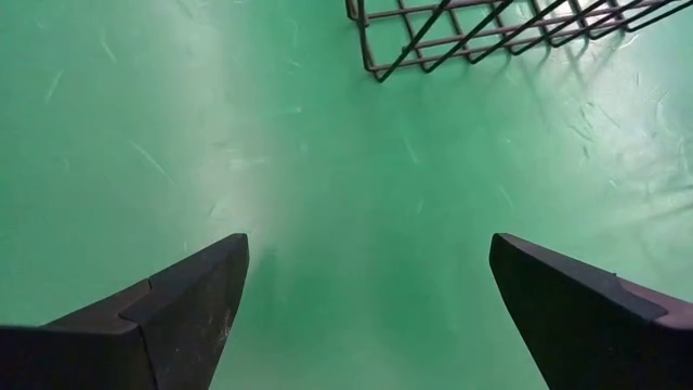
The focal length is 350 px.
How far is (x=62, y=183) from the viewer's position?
14.3 cm

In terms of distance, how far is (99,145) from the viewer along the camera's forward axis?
5.81 inches

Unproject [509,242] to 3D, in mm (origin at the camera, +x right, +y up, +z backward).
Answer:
(45, -13, -98)

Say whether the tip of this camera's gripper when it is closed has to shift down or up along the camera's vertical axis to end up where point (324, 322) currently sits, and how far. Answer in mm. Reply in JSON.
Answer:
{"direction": "down", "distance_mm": 35}

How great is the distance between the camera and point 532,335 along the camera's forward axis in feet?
0.289

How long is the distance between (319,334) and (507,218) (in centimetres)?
10.3

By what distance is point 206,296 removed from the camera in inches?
3.14

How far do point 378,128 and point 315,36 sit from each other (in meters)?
0.056

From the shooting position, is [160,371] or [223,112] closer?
[160,371]

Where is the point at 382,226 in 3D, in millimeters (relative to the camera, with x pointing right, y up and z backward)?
(16, -14, -159)

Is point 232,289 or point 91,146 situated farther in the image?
point 91,146

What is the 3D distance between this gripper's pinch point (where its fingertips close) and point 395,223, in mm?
53

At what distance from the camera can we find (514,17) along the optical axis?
19.5cm

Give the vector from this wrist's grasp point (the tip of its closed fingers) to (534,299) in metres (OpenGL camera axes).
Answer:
(0.036, -0.007, 0.022)

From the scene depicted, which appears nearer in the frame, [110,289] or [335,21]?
[110,289]

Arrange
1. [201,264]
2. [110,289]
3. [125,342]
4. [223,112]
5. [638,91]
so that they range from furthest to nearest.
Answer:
[638,91]
[223,112]
[110,289]
[201,264]
[125,342]

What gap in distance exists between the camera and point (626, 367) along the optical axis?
0.063 metres

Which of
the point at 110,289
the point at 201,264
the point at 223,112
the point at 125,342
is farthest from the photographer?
the point at 223,112

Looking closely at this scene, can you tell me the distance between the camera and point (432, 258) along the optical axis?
0.523ft

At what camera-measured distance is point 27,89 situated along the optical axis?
148 millimetres

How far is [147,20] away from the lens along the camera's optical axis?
162mm

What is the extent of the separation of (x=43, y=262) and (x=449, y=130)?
18.4 cm

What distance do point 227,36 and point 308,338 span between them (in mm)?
143

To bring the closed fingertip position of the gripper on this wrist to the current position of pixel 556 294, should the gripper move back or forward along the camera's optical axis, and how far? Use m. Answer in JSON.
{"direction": "back", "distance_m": 0.030}

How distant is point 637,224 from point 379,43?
16.2cm

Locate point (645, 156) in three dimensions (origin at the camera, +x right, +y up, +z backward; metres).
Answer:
(0.161, 0.022, -0.187)
